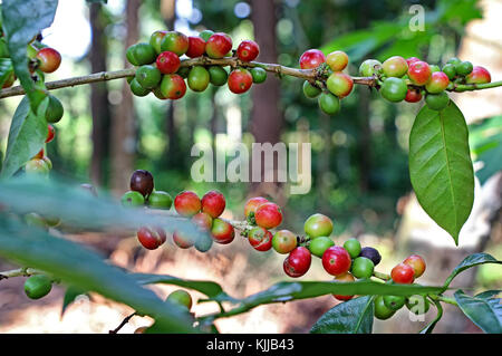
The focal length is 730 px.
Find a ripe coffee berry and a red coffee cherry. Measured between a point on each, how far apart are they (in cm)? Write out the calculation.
Ripe coffee berry: pixel (297, 262), depth: about 36.8 cm
Red coffee cherry: pixel (336, 260), depth: about 35.9 cm
Offset in the image plane: about 1.9 cm
Depth offset = 36.8 - 35.9 = 0.9 cm
Straight-line distance = sqrt(offset in the image plane^2 + depth offset^2) = sqrt(1.9^2 + 0.9^2) = 2.1 cm
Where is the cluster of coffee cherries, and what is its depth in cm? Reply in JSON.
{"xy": [389, 78], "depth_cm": 37.9}
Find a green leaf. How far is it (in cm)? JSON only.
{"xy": [442, 166], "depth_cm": 41.0}
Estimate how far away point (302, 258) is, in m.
0.369
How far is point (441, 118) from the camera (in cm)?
41.2
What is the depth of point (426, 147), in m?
0.411
